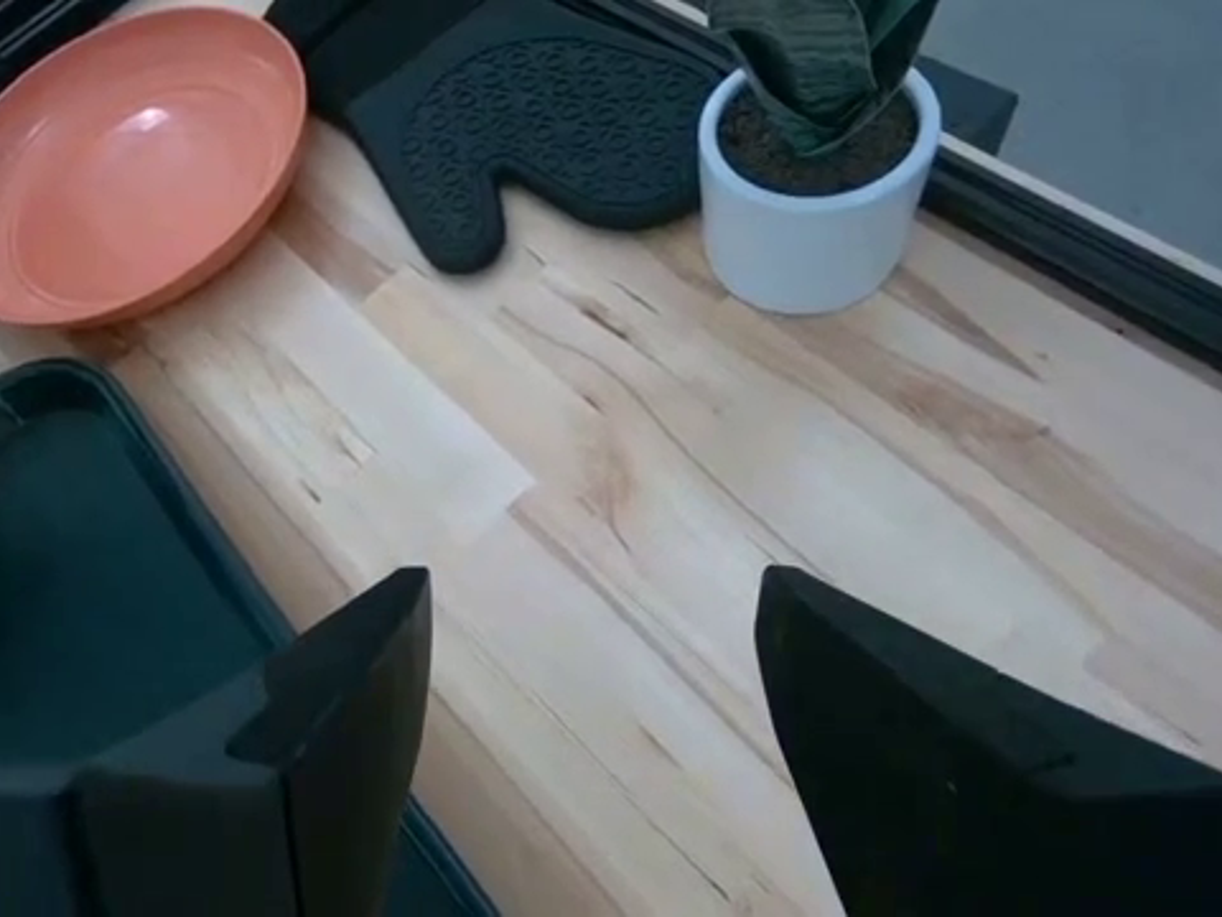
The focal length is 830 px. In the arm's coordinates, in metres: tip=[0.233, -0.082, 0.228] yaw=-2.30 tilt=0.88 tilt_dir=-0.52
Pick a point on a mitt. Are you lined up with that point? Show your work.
Mitt: pixel (568, 128)
Where the gripper would land if lowered vertically: (695, 803)
Offset right in the picture ~ -0.034 m
Offset up in the picture ~ 0.347 m
Picture right, in the arm's axes = (cos(yaw), sin(yaw)) = (cos(-2.30), sin(-2.30)) = (-0.666, -0.746)
Picture up, in the arm's axes = (-sin(yaw), cos(yaw)) = (0.746, -0.666)
Move = offset right * picture right + offset up * picture up = -0.034 * (-0.666, -0.746) + 0.347 * (0.746, -0.666) = (0.282, -0.206) m
Target = tip + move = (0.233, -0.082) + (0.282, -0.206) = (0.515, -0.288) m
Length of the move = sqrt(0.282**2 + (-0.206)**2) = 0.349 m
Lined up (within 0.02 m)? 0.349 >= 0.02, so no
